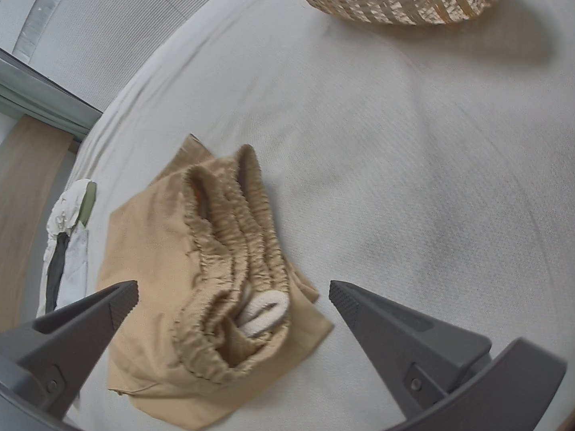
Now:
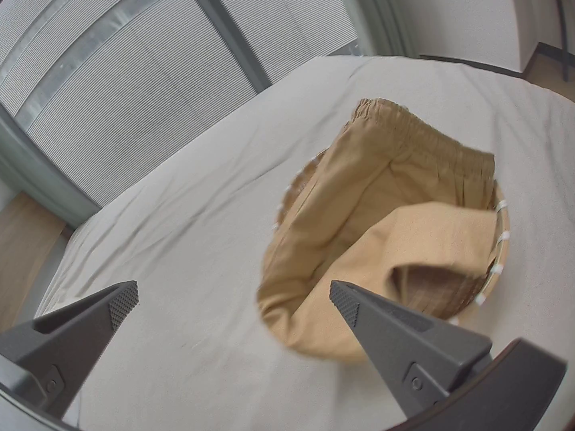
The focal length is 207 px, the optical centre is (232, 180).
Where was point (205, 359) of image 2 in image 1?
[219, 143]
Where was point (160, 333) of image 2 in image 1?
[166, 150]
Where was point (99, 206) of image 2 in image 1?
[100, 111]
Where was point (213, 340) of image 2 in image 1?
[228, 119]
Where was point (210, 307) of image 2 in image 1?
[222, 95]
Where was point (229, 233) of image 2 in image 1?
[239, 41]
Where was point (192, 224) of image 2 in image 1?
[198, 57]
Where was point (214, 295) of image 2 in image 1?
[226, 86]
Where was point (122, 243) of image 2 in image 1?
[126, 113]
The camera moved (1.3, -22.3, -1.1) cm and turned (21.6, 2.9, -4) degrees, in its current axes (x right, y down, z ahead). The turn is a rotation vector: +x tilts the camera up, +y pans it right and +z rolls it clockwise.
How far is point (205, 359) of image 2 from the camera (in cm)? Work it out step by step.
Same point in image 1: (219, 143)
Lens distortion: too large to triangulate
Estimated depth ≈ 25.0 cm
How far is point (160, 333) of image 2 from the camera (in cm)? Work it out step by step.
Same point in image 1: (166, 150)
Lens distortion: too large to triangulate
Estimated depth ≈ 32.6 cm
